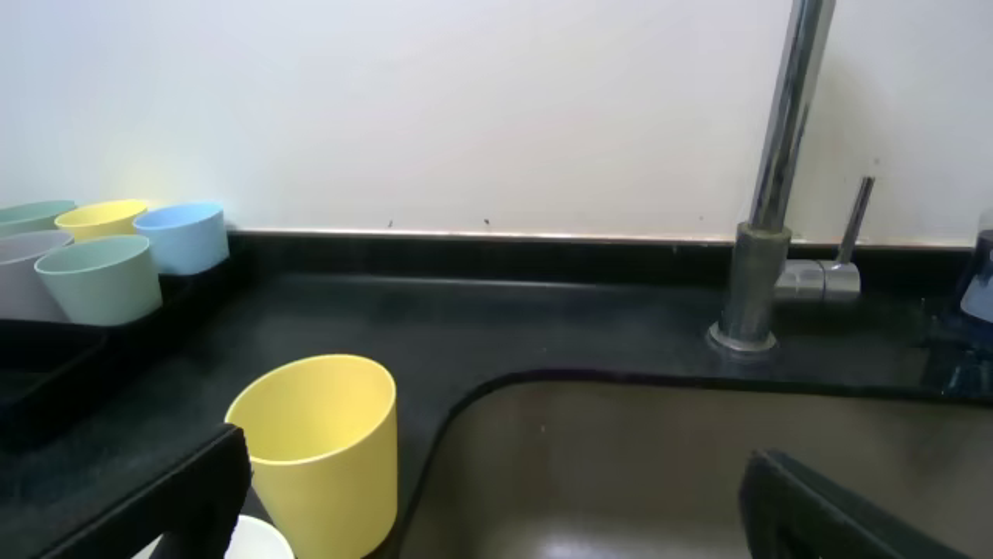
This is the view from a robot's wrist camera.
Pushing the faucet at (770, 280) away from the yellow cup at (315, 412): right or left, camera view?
Right.

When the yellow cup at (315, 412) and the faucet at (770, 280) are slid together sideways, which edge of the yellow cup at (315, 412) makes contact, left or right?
Right.

